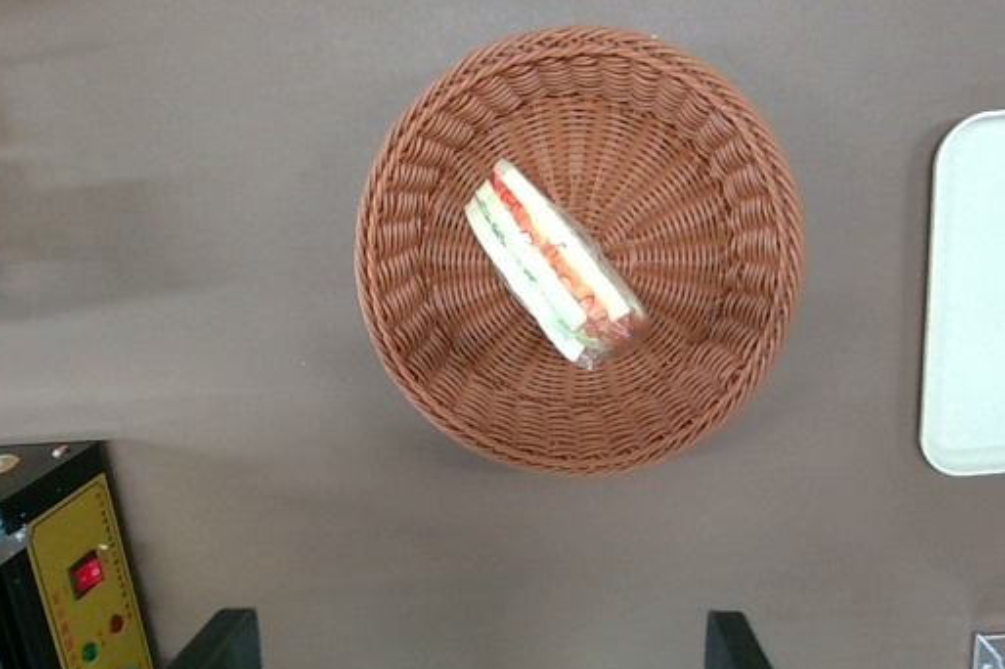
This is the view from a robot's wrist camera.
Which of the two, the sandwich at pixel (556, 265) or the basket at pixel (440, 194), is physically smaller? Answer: The sandwich.
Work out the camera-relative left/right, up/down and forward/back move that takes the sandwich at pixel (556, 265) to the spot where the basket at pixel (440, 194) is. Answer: Left by 79 mm; up by 61 mm; forward by 77 mm.
